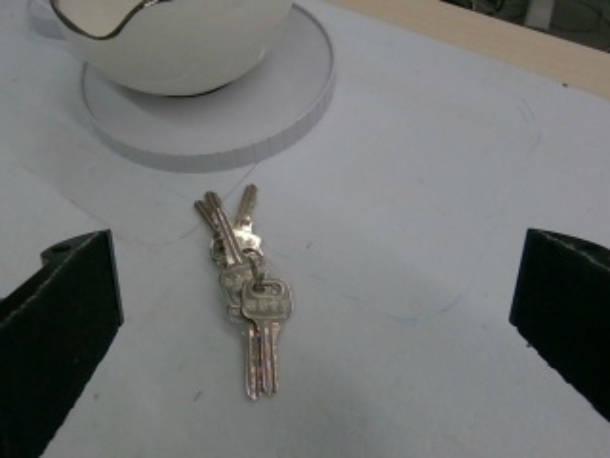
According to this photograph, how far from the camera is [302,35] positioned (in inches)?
11.14

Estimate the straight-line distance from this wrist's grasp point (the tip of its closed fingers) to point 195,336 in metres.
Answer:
0.101

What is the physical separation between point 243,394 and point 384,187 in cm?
13.1

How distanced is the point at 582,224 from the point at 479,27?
19.5 centimetres

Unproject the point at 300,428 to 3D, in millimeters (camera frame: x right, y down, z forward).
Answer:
(-2, 82, 171)

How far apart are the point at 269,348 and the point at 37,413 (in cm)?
12.9

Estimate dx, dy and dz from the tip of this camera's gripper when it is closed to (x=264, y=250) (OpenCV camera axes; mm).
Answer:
(-21, 5, 100)

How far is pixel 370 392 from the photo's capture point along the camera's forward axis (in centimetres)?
17.9

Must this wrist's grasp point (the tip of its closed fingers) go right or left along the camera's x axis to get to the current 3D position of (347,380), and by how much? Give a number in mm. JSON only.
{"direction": "right", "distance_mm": 19}

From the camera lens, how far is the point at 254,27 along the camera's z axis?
8.17 inches

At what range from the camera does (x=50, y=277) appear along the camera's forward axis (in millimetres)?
66

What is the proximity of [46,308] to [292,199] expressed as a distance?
17.1cm

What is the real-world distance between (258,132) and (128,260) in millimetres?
100

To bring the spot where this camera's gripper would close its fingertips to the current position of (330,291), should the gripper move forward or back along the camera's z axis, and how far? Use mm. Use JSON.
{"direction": "forward", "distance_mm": 90}

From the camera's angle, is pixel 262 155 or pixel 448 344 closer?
pixel 448 344

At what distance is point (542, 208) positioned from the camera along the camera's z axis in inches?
9.08

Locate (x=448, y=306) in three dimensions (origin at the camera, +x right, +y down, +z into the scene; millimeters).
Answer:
(67, 36, 201)

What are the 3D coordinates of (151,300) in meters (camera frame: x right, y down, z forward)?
(-0.075, 0.035, 0.197)

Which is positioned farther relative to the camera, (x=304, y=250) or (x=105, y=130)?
(x=105, y=130)

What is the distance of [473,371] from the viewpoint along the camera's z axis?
186mm

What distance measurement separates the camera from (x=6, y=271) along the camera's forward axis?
0.661ft

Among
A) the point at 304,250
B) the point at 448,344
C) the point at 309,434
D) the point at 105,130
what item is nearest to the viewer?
the point at 309,434

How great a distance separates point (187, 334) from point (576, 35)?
63.83 inches

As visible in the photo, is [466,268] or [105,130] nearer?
[466,268]

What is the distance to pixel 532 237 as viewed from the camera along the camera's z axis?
91 mm

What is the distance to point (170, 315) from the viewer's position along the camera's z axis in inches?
7.60

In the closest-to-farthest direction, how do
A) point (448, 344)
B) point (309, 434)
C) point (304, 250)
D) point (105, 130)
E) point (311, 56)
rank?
point (309, 434), point (448, 344), point (304, 250), point (105, 130), point (311, 56)
